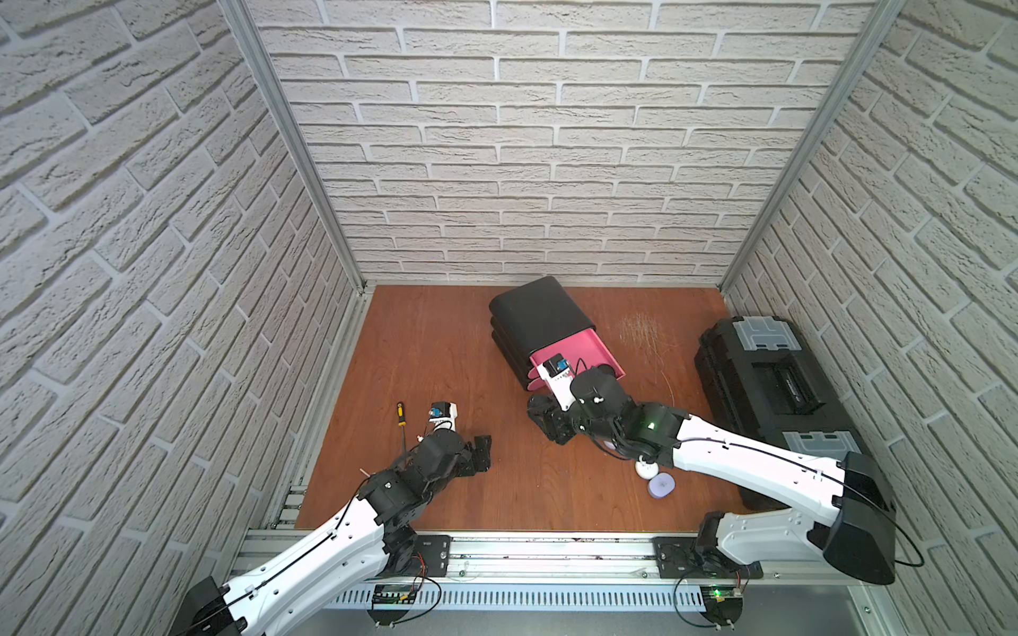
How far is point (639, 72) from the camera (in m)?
0.799
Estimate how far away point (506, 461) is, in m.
0.881
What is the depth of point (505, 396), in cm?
98.3
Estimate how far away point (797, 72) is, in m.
0.803
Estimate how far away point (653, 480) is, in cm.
83.3
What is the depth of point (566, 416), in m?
0.658
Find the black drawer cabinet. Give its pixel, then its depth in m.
(529, 319), 0.962 m
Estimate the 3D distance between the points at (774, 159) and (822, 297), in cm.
35.9
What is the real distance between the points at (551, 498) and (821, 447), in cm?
53.2
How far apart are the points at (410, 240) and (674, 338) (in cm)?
82.4
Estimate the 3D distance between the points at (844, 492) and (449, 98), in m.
0.947
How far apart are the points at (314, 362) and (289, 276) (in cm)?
24.5
